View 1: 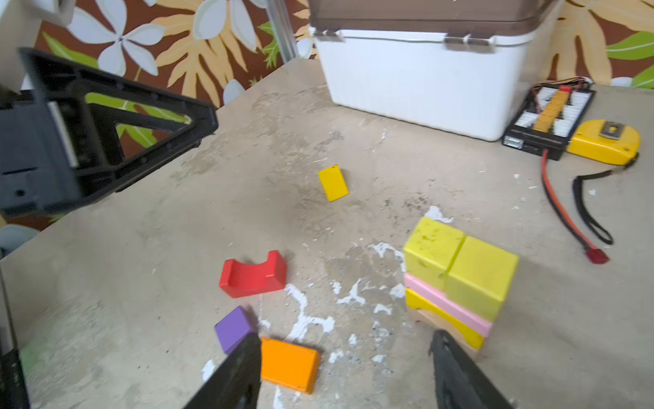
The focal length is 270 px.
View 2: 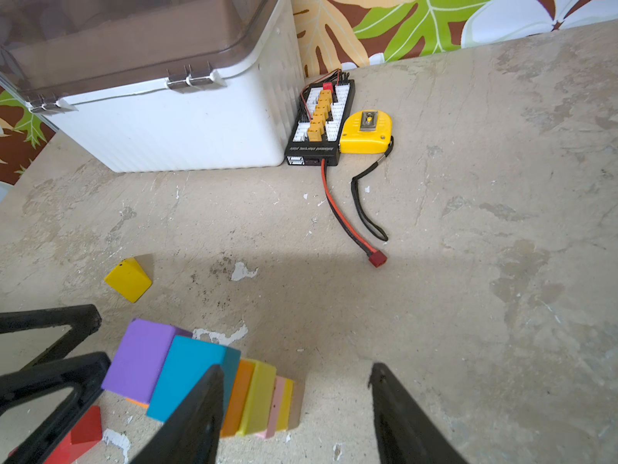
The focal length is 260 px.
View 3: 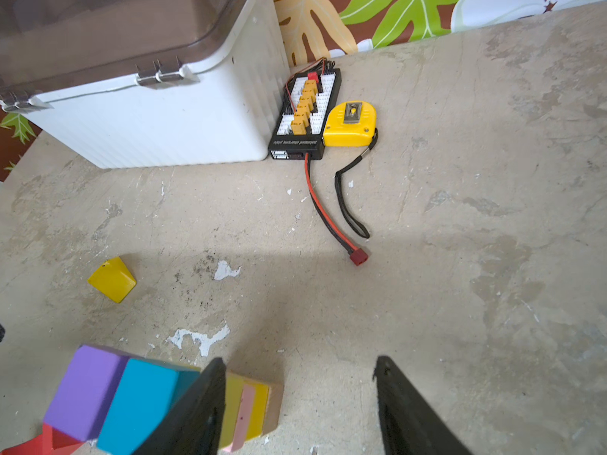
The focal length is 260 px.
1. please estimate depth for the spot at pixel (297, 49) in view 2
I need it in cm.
Approx. 35.3 centimeters
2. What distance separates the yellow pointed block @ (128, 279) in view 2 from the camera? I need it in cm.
Approx. 29.1 centimeters
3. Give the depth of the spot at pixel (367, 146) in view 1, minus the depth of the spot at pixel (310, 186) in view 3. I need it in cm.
13.6 centimeters
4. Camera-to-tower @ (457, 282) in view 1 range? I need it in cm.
Approx. 15.3 centimeters
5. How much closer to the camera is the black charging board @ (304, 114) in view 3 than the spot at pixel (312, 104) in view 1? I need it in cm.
23.4 centimeters
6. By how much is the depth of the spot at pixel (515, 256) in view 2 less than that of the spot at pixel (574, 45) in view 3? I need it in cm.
5.8 centimeters
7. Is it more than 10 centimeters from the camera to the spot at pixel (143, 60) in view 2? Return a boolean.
True
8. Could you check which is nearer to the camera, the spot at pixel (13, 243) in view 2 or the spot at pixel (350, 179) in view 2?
The spot at pixel (350, 179) in view 2
